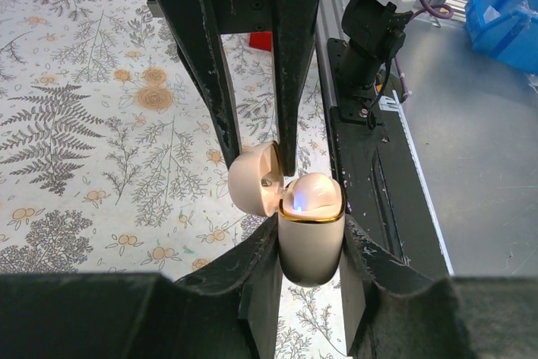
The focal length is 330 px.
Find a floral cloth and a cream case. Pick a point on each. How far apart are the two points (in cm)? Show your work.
Floral cloth: pixel (111, 201), depth ≈ 33.8 cm
Cream case: pixel (308, 203), depth ≈ 10.5 cm
Difference in the image plane ≈ 21.1 cm
Depth difference = 33.8 − 10.5 = 23.3 cm
Distance = √(difference in the image plane² + depth difference²) = √(21.1² + 23.3²) = 31.4 cm
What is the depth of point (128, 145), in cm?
37.8
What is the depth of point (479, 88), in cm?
66.2
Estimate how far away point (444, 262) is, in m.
0.410
